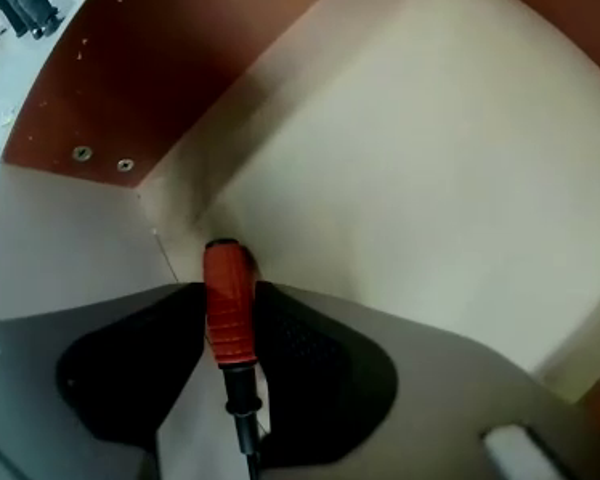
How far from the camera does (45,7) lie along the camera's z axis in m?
0.572

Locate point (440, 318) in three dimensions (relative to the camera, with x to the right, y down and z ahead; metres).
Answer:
(0.074, 0.044, 0.130)

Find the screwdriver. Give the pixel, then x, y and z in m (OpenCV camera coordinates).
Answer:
(228, 304), at (-0.031, 0.030, 0.109)

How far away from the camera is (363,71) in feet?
0.372

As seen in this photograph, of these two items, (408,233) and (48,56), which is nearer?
(48,56)

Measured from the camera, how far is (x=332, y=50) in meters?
0.113

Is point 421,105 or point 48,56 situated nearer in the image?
point 48,56

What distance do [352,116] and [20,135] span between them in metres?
0.175

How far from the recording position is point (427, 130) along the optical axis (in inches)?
4.49

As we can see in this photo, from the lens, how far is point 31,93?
0.049 m

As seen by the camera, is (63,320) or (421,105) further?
(421,105)

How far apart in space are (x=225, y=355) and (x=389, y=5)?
20.9 centimetres

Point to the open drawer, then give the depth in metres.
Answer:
(441, 137), 0.113 metres

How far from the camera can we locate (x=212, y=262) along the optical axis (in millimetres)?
111

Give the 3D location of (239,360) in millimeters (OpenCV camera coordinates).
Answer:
(-26, 58, 113)

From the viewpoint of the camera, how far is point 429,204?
0.394 ft

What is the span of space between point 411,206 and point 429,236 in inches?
0.69

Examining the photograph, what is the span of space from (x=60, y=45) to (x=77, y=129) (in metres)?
0.048

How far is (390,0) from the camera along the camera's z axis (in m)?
0.101
